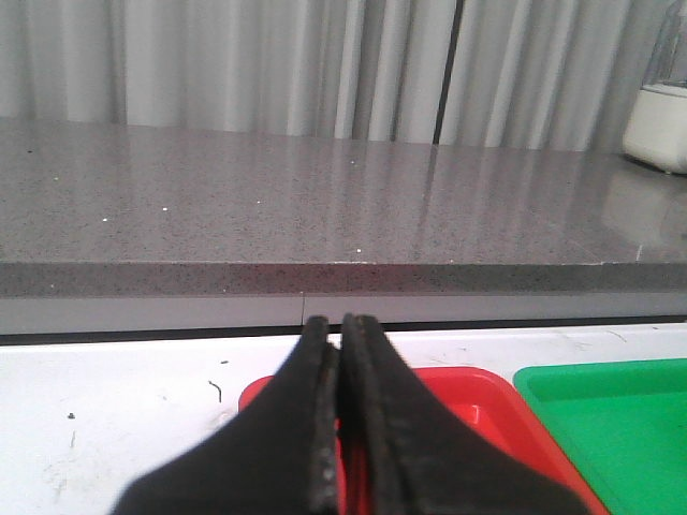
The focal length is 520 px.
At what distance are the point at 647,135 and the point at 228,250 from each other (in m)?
1.056

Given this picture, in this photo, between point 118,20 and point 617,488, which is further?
point 118,20

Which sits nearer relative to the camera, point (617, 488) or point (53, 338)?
point (617, 488)

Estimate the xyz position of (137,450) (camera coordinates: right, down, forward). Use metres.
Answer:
(-0.172, 0.180, 0.441)

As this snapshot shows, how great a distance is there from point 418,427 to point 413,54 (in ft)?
3.923

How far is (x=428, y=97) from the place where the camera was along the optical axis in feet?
4.007

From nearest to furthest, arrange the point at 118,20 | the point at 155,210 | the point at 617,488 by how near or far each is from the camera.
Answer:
the point at 617,488
the point at 155,210
the point at 118,20

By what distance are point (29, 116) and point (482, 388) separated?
1035mm

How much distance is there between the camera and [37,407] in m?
0.475

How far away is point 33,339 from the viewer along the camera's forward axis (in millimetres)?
562

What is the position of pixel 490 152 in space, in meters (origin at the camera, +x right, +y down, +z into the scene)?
(0.347, -0.193, 1.257)

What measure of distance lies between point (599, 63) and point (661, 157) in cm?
28.2

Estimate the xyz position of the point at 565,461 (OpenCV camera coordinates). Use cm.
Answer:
(17.8, 18.4, 42.9)

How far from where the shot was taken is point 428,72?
1196 mm

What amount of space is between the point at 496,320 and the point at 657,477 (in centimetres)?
25.4

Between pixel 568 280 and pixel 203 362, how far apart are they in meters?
0.448

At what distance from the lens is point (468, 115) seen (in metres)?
1.275

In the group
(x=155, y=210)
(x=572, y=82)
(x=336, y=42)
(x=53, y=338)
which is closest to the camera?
(x=53, y=338)

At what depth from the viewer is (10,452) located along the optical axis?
42.6 cm

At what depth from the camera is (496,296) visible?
25.94 inches

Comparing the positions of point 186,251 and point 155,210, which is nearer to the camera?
point 186,251

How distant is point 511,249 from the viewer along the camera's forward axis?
684 mm

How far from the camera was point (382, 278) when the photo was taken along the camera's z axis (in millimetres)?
612
